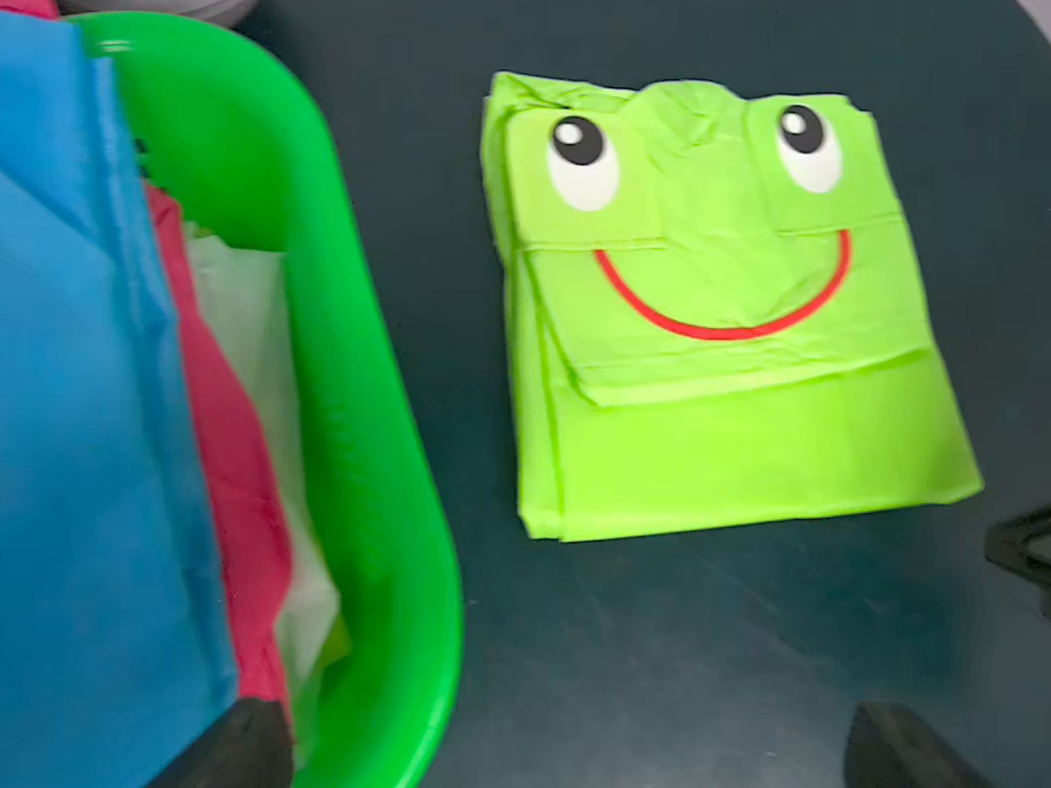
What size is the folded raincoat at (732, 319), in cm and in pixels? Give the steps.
Actual size ≈ 21.6 cm
Edges: (707, 84), (754, 522)
Apparent size = √((754 − 707)² + (522 − 84)²) = 441 px
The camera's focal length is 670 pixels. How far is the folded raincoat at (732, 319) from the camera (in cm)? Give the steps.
Distance from the camera = focal length × actual size ÷ apparent size = 670 × 21.6 ÷ 441 = 32.8 cm
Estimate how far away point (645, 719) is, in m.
0.280
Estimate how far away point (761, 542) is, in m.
0.313
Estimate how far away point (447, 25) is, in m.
0.376
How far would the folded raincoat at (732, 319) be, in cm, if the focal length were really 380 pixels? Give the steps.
Distance from the camera = focal length × actual size ÷ apparent size = 380 × 21.6 ÷ 441 = 18.6 cm
